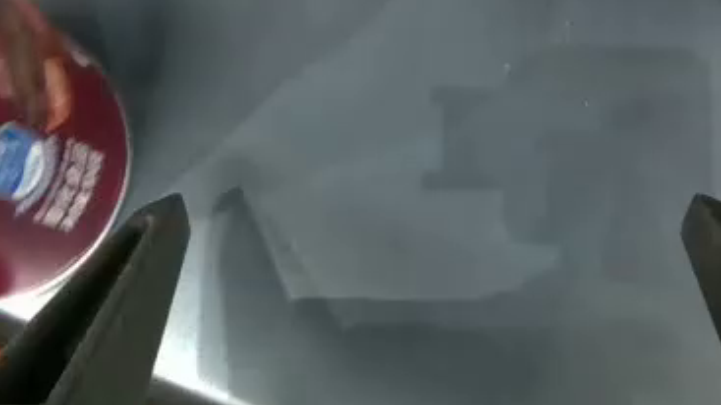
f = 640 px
Input: Where along the depth axis is the spot at x=688, y=404, counting from the camera? Give it in centimetres.
Output: ~14.1cm
Input: Where along the depth axis is the spot at x=105, y=28, counting from the camera? Give it in centimetres.
Output: ~15.7cm
Input: Where along the depth axis is the spot at x=97, y=295, counting from the camera? Give it in centimetres.
Output: ~9.8cm
Input: Where along the depth axis is the spot at x=12, y=225, counting from the camera? Give it in centimetres.
Output: ~11.3cm
Input: Where along the depth axis is the spot at x=42, y=83, counting from the camera? Give it in centimetres.
Output: ~11.2cm
Input: Where along the depth axis is the spot at x=65, y=103, counting from the camera? Give it in centimetres.
Output: ~12.1cm
Input: If I drew a straight line from the spot at x=688, y=404 to the spot at x=42, y=83, how long would it be? Give it in centimetres.
Output: ~14.6cm
